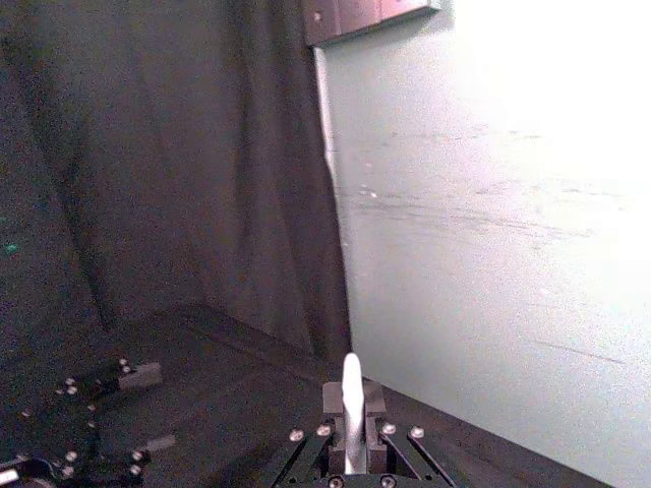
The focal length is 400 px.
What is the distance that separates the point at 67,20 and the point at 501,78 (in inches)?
26.13

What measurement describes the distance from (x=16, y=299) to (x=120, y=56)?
429 millimetres

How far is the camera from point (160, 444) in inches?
11.65

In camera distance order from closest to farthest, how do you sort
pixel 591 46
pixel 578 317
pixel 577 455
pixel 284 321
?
pixel 591 46
pixel 578 317
pixel 577 455
pixel 284 321

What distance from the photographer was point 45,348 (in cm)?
67.3

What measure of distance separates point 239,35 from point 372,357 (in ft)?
2.403

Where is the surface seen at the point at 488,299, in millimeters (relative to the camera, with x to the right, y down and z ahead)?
(284, 95, 693)

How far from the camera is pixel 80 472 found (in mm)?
274

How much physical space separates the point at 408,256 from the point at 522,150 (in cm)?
28.5

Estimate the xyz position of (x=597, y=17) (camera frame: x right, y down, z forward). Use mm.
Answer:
(339, -283, 495)

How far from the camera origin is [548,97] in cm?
55.3

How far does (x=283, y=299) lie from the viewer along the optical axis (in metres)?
0.897

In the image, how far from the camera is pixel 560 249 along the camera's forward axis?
1.947 ft

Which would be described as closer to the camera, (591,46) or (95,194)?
(591,46)

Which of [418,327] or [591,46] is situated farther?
[418,327]

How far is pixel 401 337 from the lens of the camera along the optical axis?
0.855 metres

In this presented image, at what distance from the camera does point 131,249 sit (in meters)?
0.739

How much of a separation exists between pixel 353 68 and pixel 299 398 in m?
0.595

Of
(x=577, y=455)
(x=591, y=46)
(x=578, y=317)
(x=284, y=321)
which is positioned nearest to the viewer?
(x=591, y=46)

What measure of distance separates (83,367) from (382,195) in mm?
595

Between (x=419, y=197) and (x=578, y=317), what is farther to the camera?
(x=419, y=197)

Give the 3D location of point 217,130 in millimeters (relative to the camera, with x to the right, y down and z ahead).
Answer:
(-206, -218, 763)

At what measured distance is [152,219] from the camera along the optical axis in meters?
0.747
